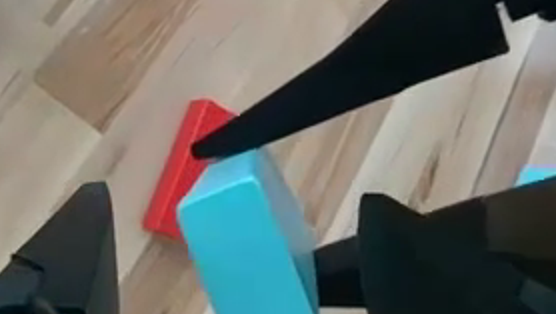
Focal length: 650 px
farther target (the spot at pixel (275, 39), the spot at pixel (123, 195)): The spot at pixel (275, 39).
foreground pick, the spot at pixel (37, 287) vs the spot at pixel (407, 33): The spot at pixel (37, 287).
the spot at pixel (97, 233) camera depth: 0.08 metres.
the spot at pixel (407, 33) / the spot at pixel (37, 287) distance: 0.10 metres.
